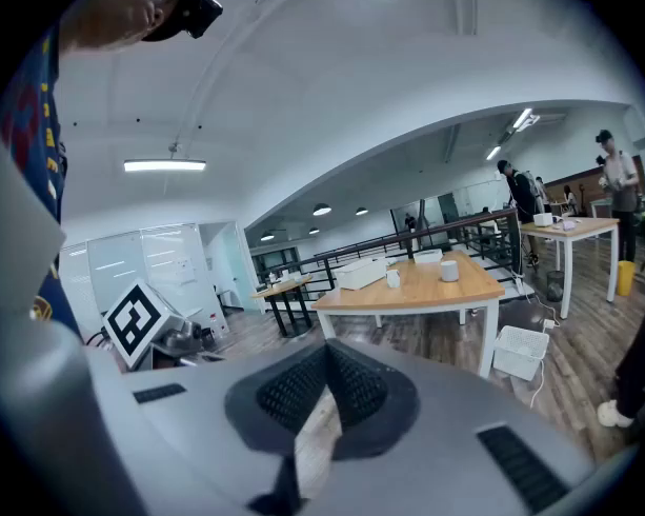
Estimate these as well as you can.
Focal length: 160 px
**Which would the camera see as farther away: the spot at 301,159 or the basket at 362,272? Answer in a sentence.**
I think the spot at 301,159.

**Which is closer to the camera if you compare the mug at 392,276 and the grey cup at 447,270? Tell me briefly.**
Going with the grey cup.

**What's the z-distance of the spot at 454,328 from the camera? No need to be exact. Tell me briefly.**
About 1.2 m.

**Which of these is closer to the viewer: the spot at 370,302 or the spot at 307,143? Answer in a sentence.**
The spot at 370,302 is closest.

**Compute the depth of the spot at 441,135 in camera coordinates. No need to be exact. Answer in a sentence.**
The depth is 3.2 m.

